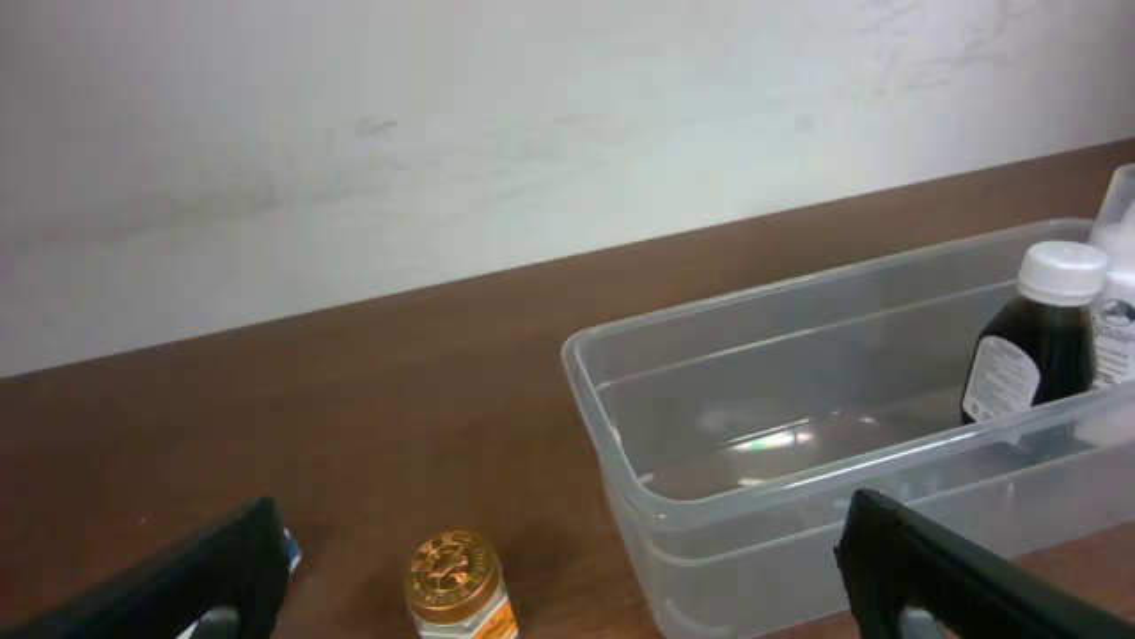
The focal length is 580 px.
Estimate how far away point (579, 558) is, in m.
0.30
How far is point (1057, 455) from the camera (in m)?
0.22
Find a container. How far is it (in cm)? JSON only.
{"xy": [770, 393], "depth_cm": 33.9}
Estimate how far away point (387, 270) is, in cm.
60.8
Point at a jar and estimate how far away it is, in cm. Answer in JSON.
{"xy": [458, 604], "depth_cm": 22.7}
